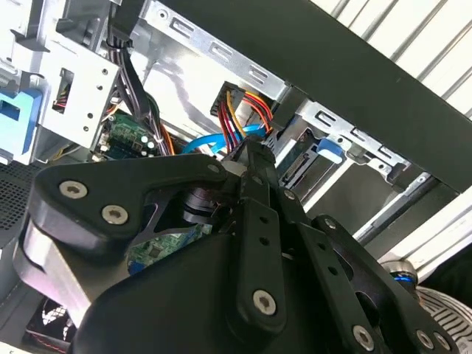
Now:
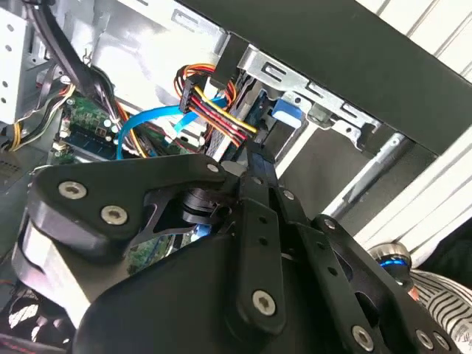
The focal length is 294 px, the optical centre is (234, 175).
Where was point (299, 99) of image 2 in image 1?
[341, 139]
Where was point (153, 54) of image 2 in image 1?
[191, 79]
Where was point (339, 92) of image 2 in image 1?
[379, 138]
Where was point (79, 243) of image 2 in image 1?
on the gripper
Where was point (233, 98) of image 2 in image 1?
[273, 128]
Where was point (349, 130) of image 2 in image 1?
[381, 166]
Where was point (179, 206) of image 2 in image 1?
on the gripper
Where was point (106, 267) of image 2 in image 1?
on the gripper
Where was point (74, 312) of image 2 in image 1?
on the gripper
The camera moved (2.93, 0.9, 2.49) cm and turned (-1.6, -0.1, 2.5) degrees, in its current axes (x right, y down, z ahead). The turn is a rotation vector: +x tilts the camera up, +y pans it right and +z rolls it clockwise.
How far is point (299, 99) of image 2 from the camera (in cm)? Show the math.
Same point in image 1: (341, 139)
Lens distortion: small
Corrected for the turn = (341, 139) rotated by (1.6, 0.1, -2.5) degrees = (340, 126)
Shift in x = 340 - 299 = 41 px
Pixels from centre = 340 - 234 = 106 px
Depth = (focal length * move right - pixels from centre * move ahead) / shift = (294 * 2.93 - 106 * 2.49) / 41 = (861.42 - 263.94) / 41 = 597.48 / 41 = 14.6 cm
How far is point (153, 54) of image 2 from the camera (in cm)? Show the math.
Same point in image 1: (191, 79)
Lens distortion: small
Corrected for the turn = (191, 79) rotated by (1.6, 0.1, -2.5) degrees = (187, 72)
Shift in x = 187 - 153 = 34 px
Pixels from centre = 187 - 234 = -47 px
Depth = (focal length * move right - pixels from centre * move ahead) / shift = (294 * 2.93 - (-47) * 2.49) / 34 = (861.42 - (-117.03)) / 34 = 978.45 / 34 = 28.8 cm
